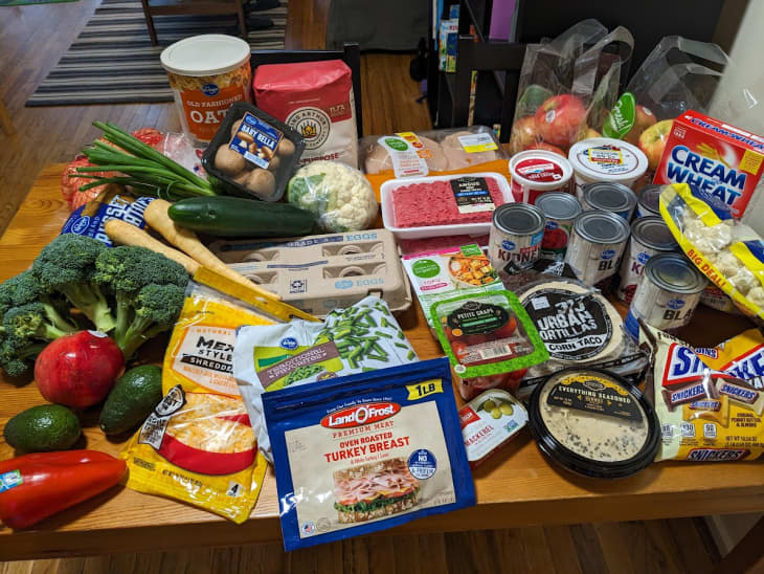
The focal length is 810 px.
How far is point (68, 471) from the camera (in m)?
0.89
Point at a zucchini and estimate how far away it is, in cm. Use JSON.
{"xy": [241, 217], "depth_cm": 110.4}
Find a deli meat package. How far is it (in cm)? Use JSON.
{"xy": [367, 453], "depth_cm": 89.1}
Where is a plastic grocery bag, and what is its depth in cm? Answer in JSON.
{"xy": [678, 90], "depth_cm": 126.0}
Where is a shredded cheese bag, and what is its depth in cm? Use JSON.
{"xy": [205, 404], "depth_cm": 95.4}
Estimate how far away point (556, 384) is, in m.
0.95
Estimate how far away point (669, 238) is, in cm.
101.2
